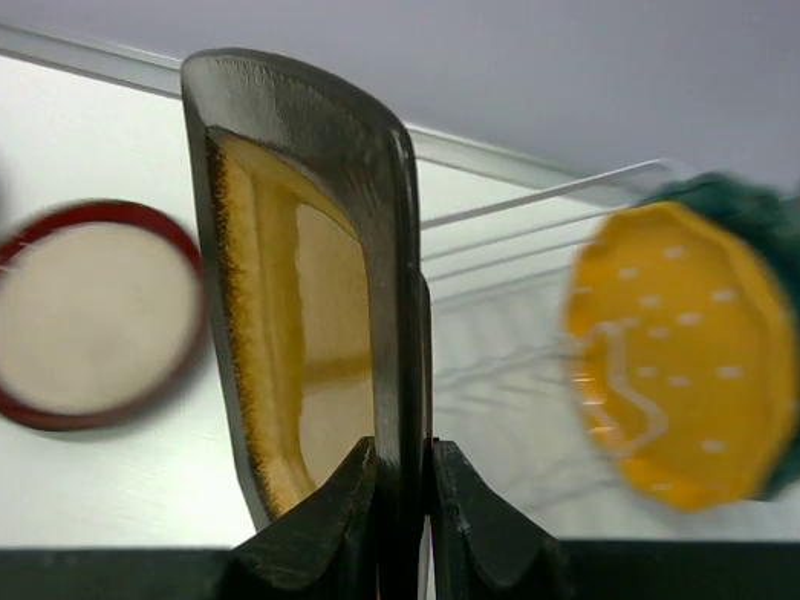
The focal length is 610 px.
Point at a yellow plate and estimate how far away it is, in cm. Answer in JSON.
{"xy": [689, 366], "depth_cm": 36.5}
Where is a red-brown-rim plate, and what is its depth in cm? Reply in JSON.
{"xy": [121, 213], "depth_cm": 50.7}
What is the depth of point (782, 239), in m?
0.31
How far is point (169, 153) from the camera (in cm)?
54.5
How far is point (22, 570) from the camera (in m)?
0.03
